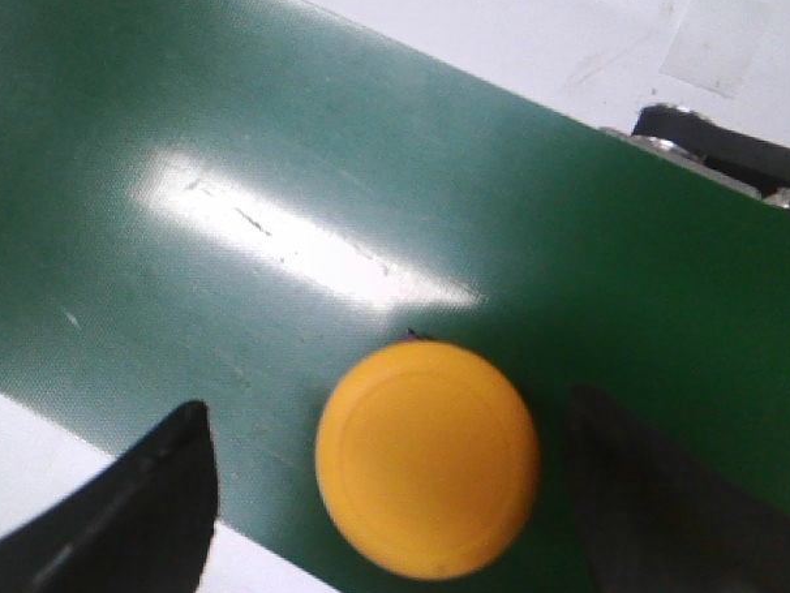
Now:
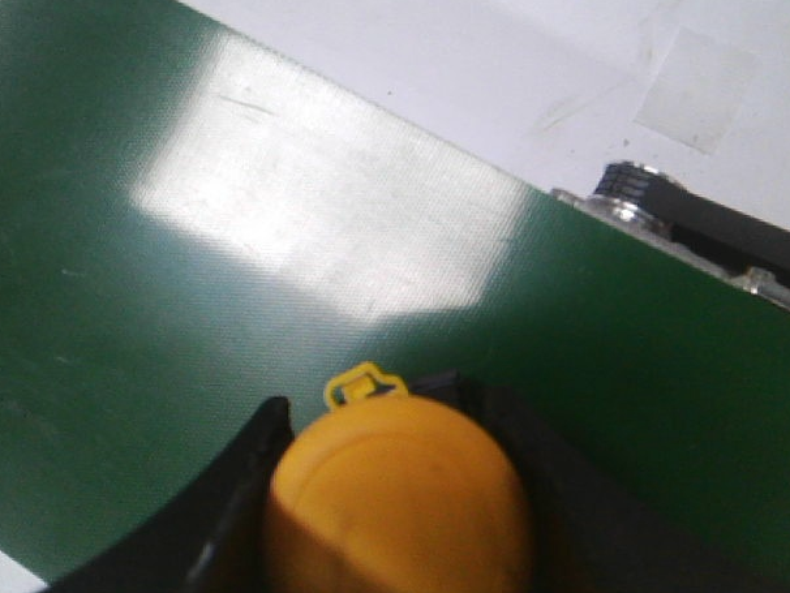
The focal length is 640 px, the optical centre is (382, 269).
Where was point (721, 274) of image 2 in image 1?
[756, 194]
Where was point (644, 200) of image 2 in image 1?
[679, 136]
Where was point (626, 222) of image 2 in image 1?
[666, 152]
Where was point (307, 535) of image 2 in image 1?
moved
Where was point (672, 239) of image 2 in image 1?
[709, 167]
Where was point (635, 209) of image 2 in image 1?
[671, 145]
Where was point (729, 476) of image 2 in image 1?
[772, 367]
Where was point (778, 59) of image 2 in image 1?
out of view
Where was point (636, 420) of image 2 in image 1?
[687, 324]
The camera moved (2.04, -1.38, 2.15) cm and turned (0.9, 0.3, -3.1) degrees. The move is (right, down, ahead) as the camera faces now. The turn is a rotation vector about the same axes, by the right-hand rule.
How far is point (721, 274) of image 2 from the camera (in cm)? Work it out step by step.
Match in image 1: (756, 194)
Lens distortion: small
With the camera's turn undone = (756, 194) rotated by (-0.9, -0.3, 3.1) degrees = (754, 225)
Disparity in y = 225 − 274 = -49 px
Pixels from centre = 225 − 269 = -44 px
Depth = (focal length × move down − pixels from centre × move ahead) ÷ disparity = (640 × (-1.38) − (-44) × 2.15) ÷ (-49) = (-883.2 − (-94.6)) ÷ (-49) = -788.6 ÷ (-49) = 16.1 cm
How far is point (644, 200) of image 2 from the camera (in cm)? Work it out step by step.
Match in image 1: (679, 136)
Lens distortion: small
With the camera's turn undone = (679, 136) rotated by (-0.9, -0.3, 3.1) degrees = (681, 163)
Disparity in x = 681 − 644 = 37 px
Pixels from centre = 681 − 382 = 299 px
Depth = (focal length × move right − pixels from centre × move ahead) ÷ disparity = (640 × 2.04 − 299 × 2.15) ÷ 37 = (1305.6 − 642.85) ÷ 37 = 662.75 ÷ 37 = 17.9 cm
